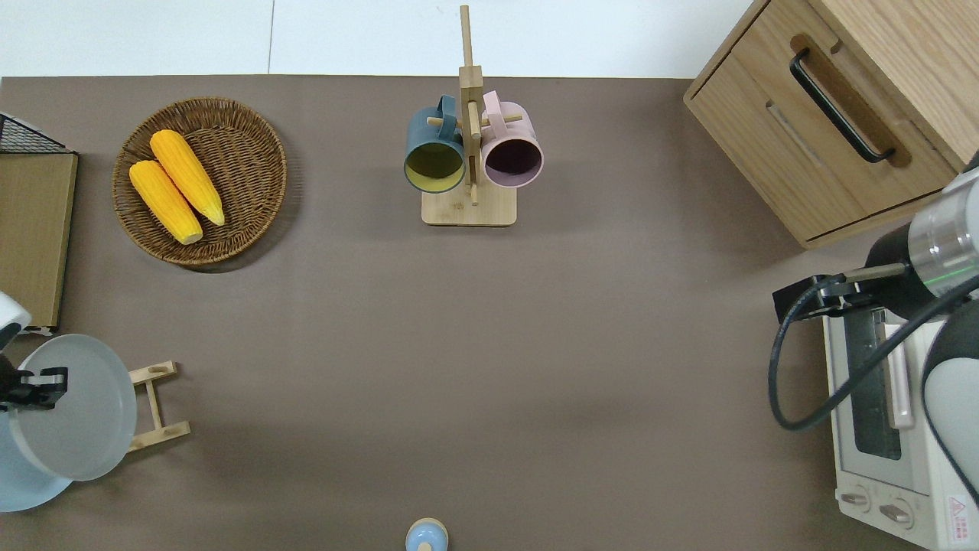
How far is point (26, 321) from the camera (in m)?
0.500
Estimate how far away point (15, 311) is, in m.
0.491
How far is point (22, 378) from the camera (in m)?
0.548
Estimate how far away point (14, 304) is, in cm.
49.4
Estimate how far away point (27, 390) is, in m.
0.555
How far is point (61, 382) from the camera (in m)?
0.576
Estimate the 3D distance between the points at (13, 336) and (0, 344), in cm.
1.2
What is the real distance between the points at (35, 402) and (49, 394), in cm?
3.3
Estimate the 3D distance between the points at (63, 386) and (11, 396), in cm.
4.4
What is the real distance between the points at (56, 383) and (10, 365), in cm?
4.9
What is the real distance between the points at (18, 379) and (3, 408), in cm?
7.3
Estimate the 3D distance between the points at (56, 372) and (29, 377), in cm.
2.3
